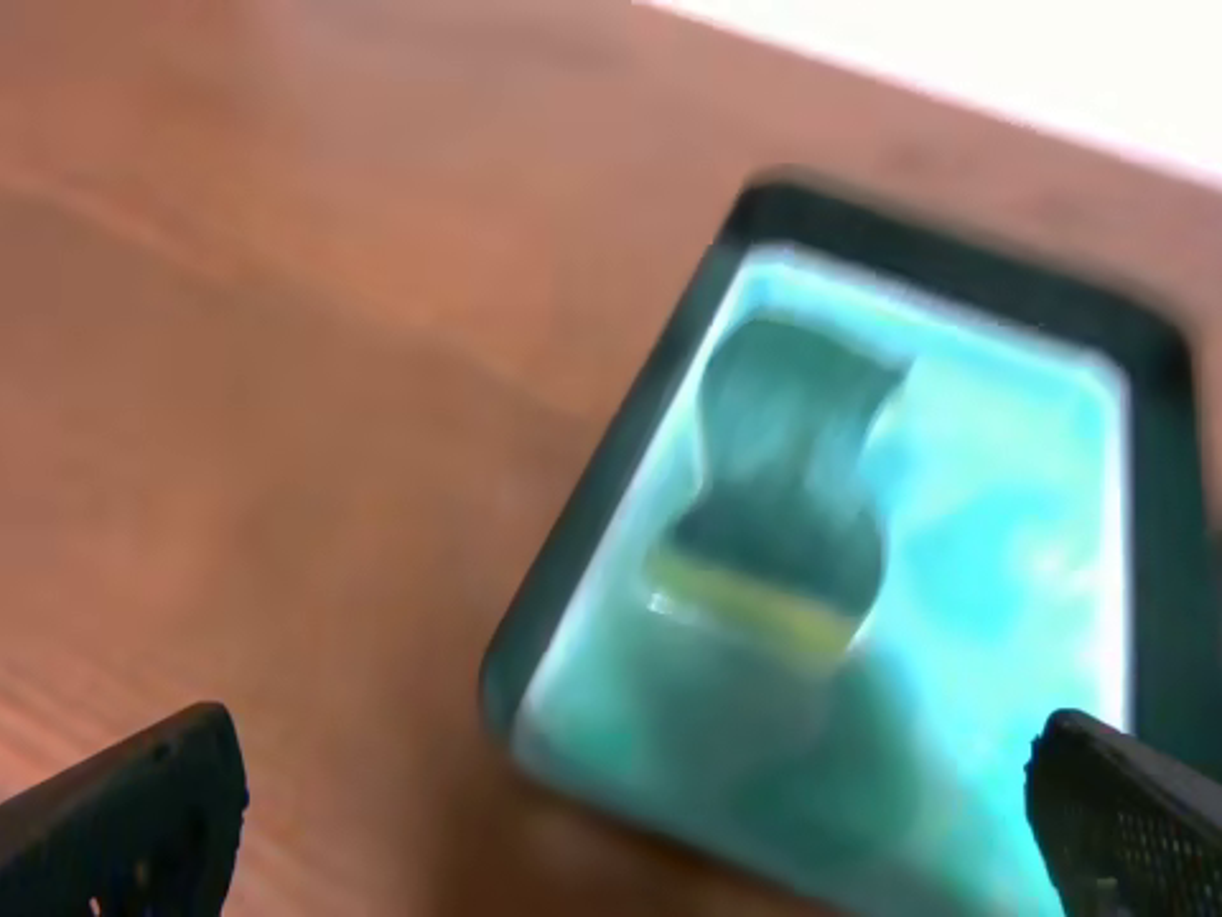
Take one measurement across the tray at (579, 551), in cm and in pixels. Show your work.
Physical size ~ 20.1 cm
Opposite edges: (601, 444), (1200, 695)
Apparent size = sqrt((1200 - 601)**2 + (695 - 444)**2) = 649 px
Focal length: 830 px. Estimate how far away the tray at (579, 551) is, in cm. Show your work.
Distance = focal length * physical size / apparent size = 830 * 20.1 / 649 = 25.7 cm
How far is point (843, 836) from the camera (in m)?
0.219
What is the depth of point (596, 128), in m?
0.426
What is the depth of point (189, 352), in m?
0.298
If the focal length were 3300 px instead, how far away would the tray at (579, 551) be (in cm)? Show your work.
Distance = focal length * physical size / apparent size = 3300 * 20.1 / 649 = 102.2 cm
